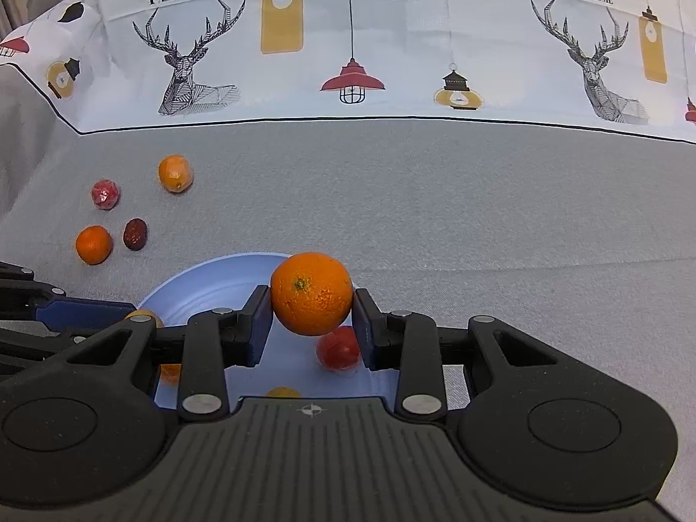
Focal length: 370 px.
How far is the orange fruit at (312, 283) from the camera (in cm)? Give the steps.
Real span ~ 3.4 cm
Edges: (312, 252), (312, 335)
Apparent span = 335 - 252 = 83 px
Distance from the camera = focal length * real span / apparent span = 370 * 3.4 / 83 = 15.2 cm
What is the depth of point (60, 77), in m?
0.447
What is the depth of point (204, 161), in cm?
40.1
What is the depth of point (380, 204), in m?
0.329
